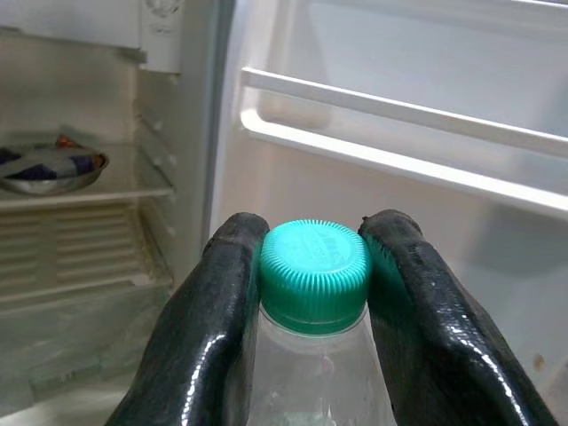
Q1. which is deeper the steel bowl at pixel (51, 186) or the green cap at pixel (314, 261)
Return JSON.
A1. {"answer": "steel bowl"}

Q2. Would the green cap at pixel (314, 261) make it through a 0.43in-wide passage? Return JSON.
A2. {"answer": false}

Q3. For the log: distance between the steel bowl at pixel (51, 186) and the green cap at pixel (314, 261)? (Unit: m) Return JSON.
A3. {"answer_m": 0.520}

